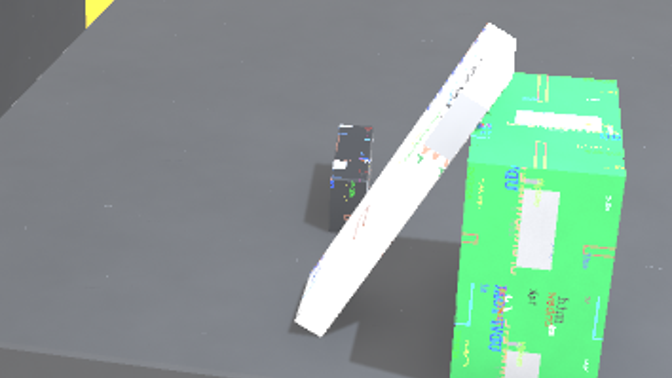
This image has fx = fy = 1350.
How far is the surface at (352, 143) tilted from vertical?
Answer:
roughly 90 degrees
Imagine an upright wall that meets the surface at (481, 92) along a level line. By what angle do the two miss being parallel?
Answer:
roughly 0 degrees
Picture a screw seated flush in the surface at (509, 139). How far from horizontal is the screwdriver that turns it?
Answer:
roughly 90 degrees
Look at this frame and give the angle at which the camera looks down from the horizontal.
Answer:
roughly 27 degrees
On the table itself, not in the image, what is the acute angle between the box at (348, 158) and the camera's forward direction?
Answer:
roughly 3 degrees
